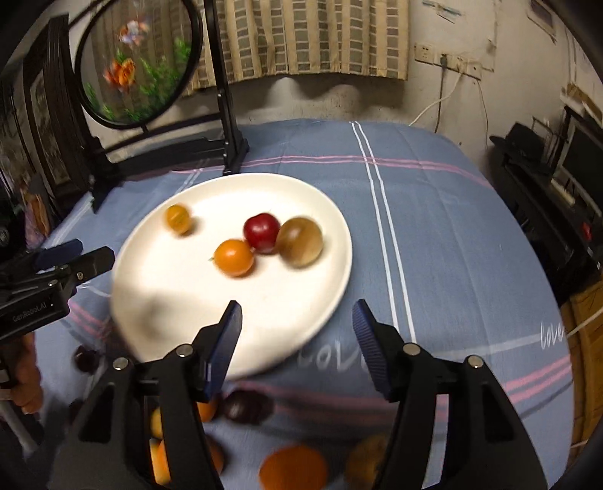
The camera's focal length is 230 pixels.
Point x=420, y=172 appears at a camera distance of 29.8 centimeters.
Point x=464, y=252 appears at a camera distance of 20.1 centimeters.
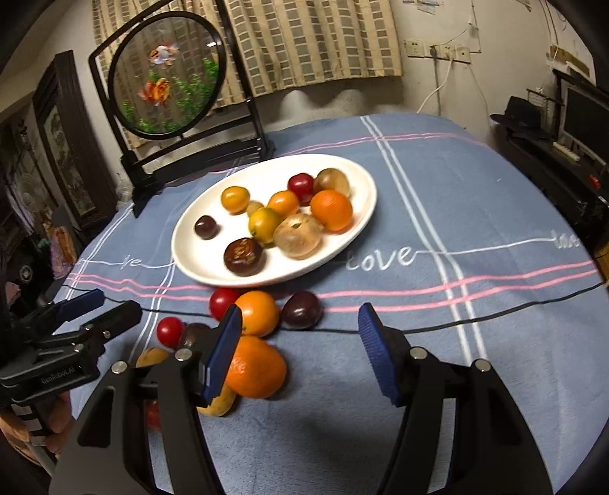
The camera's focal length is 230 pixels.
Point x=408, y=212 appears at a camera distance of 23.6 centimeters.
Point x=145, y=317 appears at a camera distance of 22.2 centimeters.
